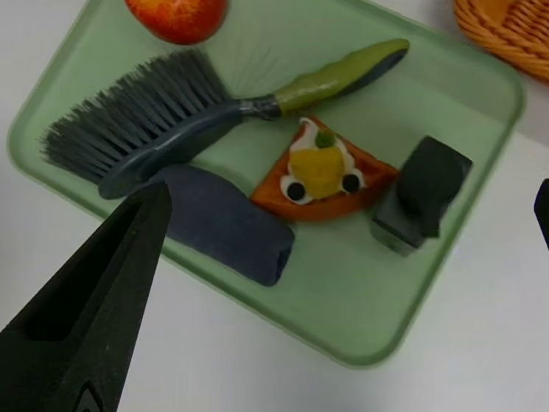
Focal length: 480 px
checking depth order, the tart slice at (x=322, y=177) or point (x=13, y=402) nearer the camera? Answer in JSON. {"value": "point (x=13, y=402)"}
At what distance from the camera does point (x=494, y=277) appear, in cm? Round it. Answer in JSON. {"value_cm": 35}
camera to point (x=360, y=21) distance pls
In cm, please. Round it. Answer in JSON. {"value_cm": 41}
How far away does point (x=463, y=242) sit from the point where this was shot, in cm? Round it. Answer in JSON. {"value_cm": 36}
Tell me the distance from the camera to point (x=295, y=318). In cm, please. Round it. Answer in JSON. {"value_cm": 37}
